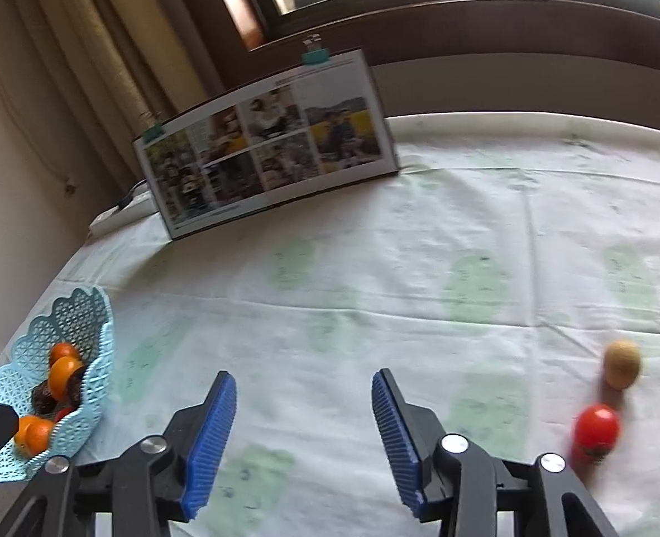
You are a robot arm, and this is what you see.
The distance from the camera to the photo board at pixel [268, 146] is 0.357 m.
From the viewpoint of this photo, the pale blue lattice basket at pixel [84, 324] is 0.291 m away.
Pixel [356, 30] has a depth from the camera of 0.588 m.
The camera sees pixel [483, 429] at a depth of 0.149 m.
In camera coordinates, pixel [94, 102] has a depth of 0.678 m.
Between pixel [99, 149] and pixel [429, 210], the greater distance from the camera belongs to pixel [99, 149].
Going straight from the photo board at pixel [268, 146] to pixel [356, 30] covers 0.446 m.
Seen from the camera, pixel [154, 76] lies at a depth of 0.657 m.
